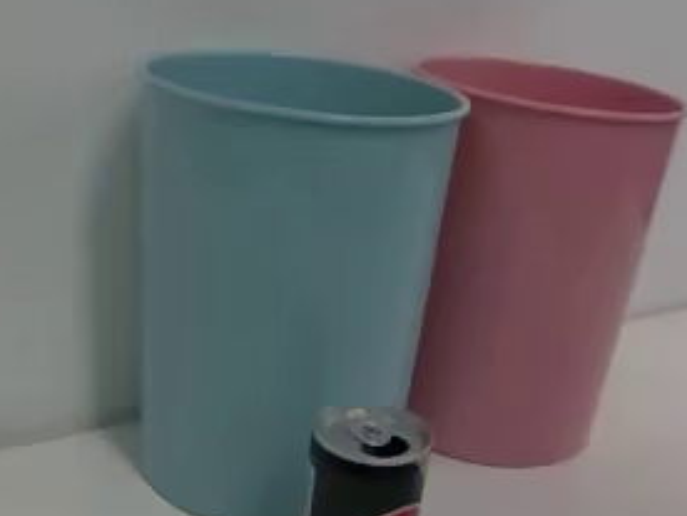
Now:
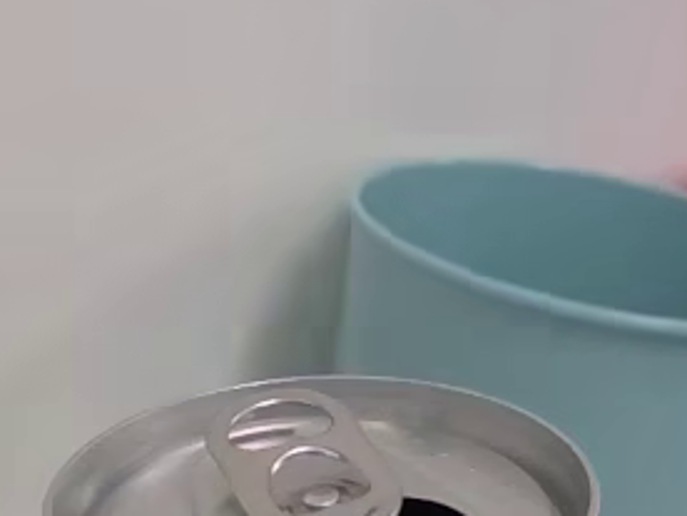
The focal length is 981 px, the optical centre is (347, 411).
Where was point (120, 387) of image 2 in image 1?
out of view
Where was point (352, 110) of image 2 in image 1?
[150, 14]
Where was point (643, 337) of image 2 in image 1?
[306, 126]
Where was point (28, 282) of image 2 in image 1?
out of view
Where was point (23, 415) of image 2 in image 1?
out of view
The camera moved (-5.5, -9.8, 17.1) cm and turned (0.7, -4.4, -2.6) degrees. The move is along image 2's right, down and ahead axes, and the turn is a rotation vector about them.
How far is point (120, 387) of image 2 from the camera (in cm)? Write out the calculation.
In image 1: out of view, so can't triangulate
Estimated depth ≈ 35.2 cm
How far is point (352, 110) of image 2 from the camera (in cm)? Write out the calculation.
In image 1: (150, 14)
Lens distortion: small
Corrected for the turn = (150, 14) rotated by (-0.7, 4.4, 2.6) degrees = (246, 26)
Parallax in x = 246 − 352 = -106 px
Pixels from centre = 246 − 347 = -101 px
Depth = (focal length × move right − pixels from centre × move ahead) / parallax = (981 × (-5.5) − (-101) × 17.1) / (-106) = (-5395.5 − (-1727.1)) / (-106) = -3668.4 / (-106) = 34.6 cm
